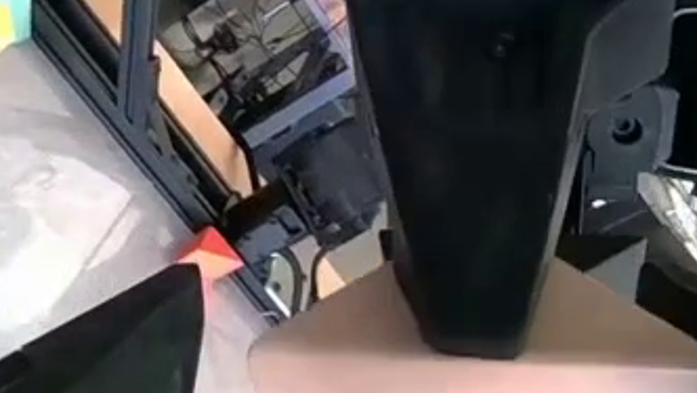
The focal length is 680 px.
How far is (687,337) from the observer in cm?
8.8

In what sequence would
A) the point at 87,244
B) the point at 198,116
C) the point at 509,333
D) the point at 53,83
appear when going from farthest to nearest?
1. the point at 198,116
2. the point at 53,83
3. the point at 87,244
4. the point at 509,333

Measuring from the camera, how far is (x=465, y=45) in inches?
4.53

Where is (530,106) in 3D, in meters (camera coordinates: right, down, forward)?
(0.028, -0.014, 0.104)

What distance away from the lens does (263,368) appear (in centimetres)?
8.8

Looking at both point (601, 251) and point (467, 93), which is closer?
point (467, 93)

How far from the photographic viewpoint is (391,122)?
0.348 ft

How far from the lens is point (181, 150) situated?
22.95 inches

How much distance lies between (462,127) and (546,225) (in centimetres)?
2.2

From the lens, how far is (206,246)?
529 mm

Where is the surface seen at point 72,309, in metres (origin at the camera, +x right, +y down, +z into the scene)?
(-0.163, 0.066, 0.400)

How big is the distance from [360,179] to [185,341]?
1.363ft

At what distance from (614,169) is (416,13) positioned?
0.07 metres

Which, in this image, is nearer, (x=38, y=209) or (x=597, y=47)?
(x=597, y=47)

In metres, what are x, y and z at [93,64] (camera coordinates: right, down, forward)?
(-0.195, -0.101, 0.516)

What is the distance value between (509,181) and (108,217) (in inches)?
16.73

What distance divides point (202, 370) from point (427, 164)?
1.366 feet

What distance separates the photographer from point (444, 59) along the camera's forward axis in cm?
11.3

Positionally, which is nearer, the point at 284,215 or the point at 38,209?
the point at 38,209

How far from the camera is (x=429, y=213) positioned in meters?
0.09

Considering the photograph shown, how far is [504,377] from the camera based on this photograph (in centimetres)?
8.3

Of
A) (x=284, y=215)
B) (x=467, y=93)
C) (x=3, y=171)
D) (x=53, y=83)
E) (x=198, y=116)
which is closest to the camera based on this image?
(x=467, y=93)

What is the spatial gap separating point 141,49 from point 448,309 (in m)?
0.46
